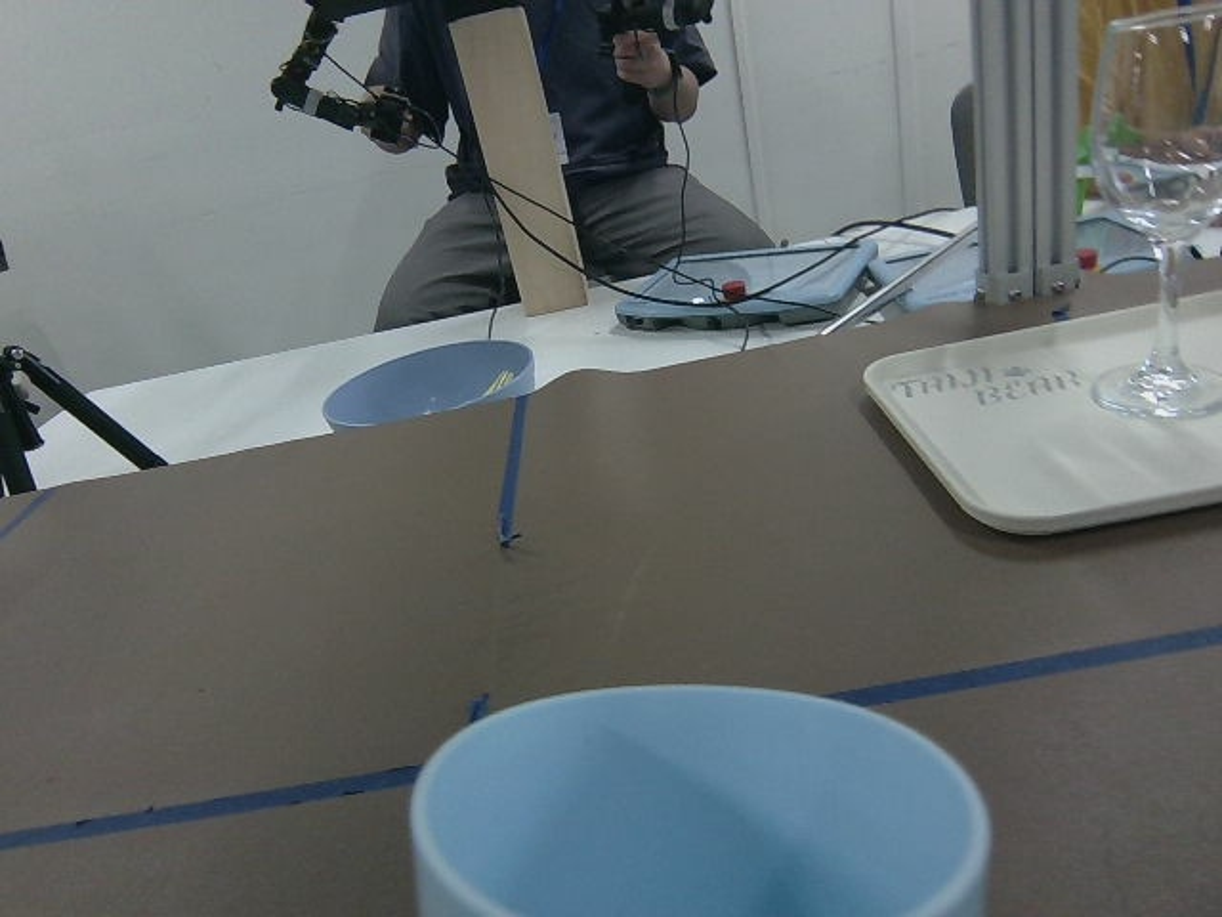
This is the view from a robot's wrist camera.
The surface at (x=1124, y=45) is 190 millimetres above the table.
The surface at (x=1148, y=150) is 141 millimetres above the table.
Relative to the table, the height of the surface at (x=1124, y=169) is 132 millimetres.
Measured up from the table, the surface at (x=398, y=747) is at 0 millimetres.
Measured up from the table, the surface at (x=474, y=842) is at 125 millimetres.
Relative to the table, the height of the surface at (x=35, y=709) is 0 millimetres.
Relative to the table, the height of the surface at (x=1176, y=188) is 121 millimetres.
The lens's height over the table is 249 millimetres.
